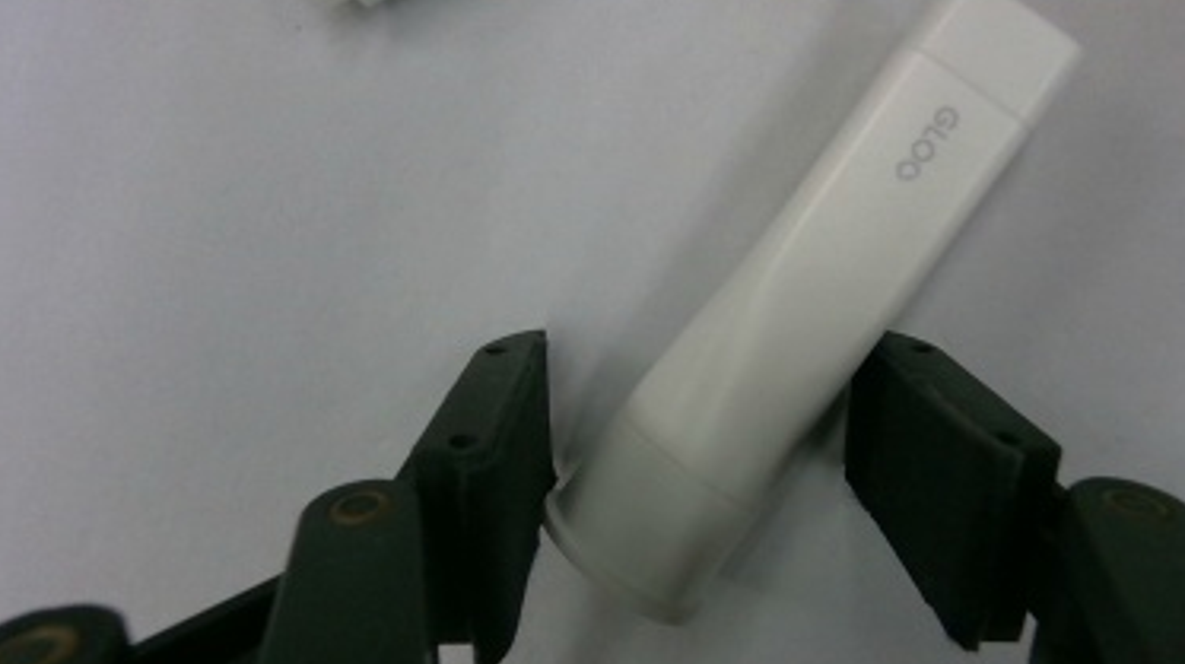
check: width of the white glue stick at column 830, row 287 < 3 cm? Yes
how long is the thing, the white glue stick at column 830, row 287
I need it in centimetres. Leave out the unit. 8.3
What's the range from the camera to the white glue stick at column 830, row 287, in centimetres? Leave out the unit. 7.8
